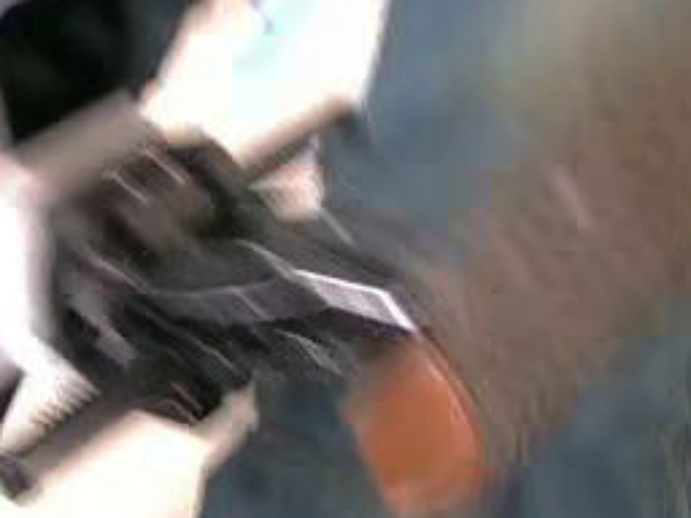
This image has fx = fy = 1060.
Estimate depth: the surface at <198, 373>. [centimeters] 21.6cm
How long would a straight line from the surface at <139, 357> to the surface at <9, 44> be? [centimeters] 6.6cm
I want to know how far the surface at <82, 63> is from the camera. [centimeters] 22.1cm
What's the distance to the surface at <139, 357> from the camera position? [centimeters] 21.9cm
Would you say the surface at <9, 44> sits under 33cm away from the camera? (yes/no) Yes
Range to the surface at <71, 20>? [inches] 8.3in
